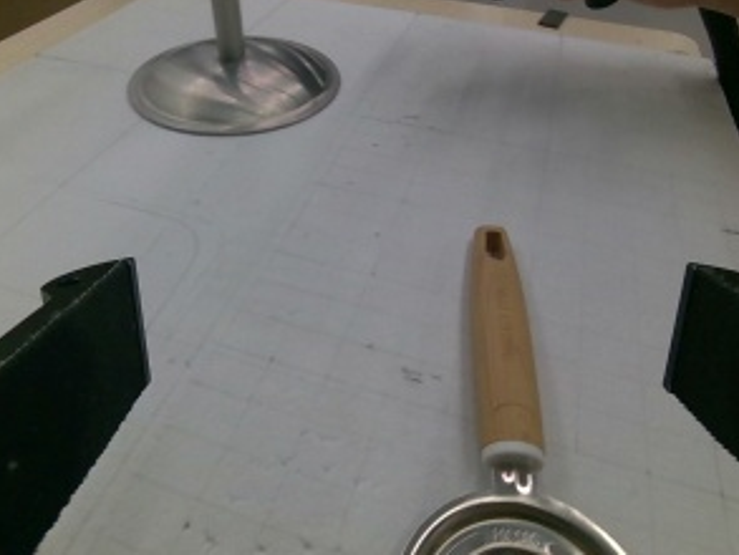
**The handle at (505, 367) — how wide is it in reality? No need to be exact.**
22 mm

**Give me the range from the camera to the handle at (505, 367). No need to be exact.**
198 mm

